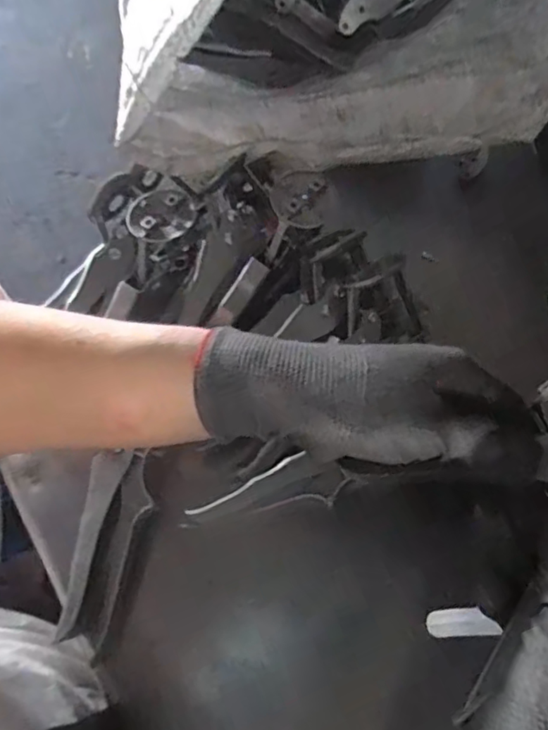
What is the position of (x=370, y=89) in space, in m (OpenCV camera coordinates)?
(0.073, -0.204, 0.426)

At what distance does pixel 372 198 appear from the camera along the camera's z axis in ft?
1.39

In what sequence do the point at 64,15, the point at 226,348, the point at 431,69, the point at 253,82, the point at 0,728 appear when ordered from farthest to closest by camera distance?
the point at 64,15
the point at 253,82
the point at 431,69
the point at 0,728
the point at 226,348

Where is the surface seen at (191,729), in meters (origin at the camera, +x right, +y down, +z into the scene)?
(-0.048, 0.212, 0.324)

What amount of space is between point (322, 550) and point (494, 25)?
41.6 cm

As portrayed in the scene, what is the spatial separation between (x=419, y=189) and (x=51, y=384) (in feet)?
1.02

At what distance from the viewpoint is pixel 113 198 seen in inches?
16.68

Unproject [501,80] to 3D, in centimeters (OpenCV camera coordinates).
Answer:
(16.5, -20.6, 40.9)

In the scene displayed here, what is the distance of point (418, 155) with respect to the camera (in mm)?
413

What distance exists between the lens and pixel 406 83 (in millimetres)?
424

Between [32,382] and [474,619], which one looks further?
[474,619]

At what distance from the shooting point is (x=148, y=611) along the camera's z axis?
13.39 inches

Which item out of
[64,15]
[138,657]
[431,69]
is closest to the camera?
[138,657]

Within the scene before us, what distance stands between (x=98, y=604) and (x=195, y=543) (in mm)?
64

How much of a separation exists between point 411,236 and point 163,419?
256 millimetres

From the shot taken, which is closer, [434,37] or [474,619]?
[474,619]

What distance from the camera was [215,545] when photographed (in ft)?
1.17

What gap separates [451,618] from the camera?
11.74 inches

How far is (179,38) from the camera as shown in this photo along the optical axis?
321 mm

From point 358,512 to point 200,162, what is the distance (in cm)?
27.3

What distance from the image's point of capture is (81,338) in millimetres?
250

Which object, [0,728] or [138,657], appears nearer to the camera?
[0,728]

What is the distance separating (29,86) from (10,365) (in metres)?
0.45
